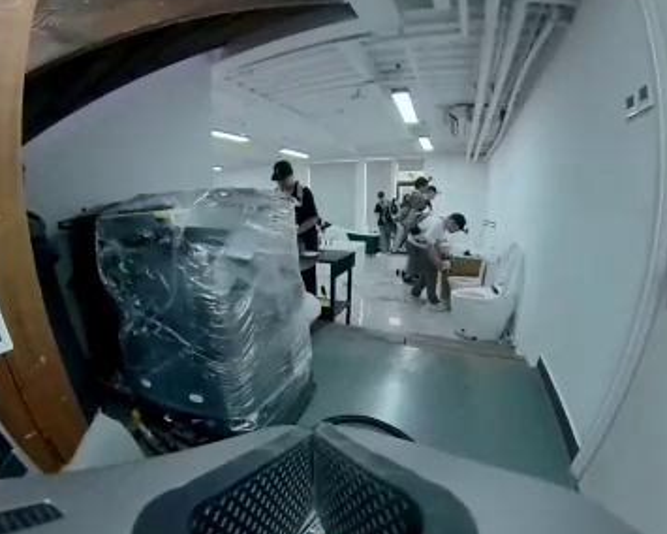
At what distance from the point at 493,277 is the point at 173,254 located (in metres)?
3.261

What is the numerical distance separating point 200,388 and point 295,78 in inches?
136.56

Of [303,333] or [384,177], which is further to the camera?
[384,177]

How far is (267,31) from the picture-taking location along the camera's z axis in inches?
76.38

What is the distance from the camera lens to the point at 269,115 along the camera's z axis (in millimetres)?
4146

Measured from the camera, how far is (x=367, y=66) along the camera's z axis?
8.809ft

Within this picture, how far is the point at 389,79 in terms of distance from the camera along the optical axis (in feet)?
9.833

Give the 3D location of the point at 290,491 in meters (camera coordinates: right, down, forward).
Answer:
(-0.014, 0.080, 0.084)

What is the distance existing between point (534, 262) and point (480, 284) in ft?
3.709

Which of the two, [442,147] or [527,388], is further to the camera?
[442,147]

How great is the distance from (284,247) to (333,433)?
98.5 centimetres

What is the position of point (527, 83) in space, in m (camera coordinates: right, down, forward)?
(1.945, -1.841, 2.334)

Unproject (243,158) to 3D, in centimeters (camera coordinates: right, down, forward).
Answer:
(-152.0, -187.1, 460.6)

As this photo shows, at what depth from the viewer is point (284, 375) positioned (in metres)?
1.064

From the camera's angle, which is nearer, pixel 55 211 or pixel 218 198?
pixel 218 198

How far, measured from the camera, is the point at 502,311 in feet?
8.564

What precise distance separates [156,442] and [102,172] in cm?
157.9

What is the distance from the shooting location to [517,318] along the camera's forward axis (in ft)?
8.008

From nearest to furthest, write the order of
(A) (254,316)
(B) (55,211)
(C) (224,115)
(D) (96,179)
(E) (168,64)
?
1. (A) (254,316)
2. (B) (55,211)
3. (D) (96,179)
4. (E) (168,64)
5. (C) (224,115)

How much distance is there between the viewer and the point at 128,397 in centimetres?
117.2

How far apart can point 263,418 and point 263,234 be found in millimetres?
665

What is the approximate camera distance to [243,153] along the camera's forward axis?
460.5 centimetres

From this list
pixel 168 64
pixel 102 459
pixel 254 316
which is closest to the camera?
pixel 102 459
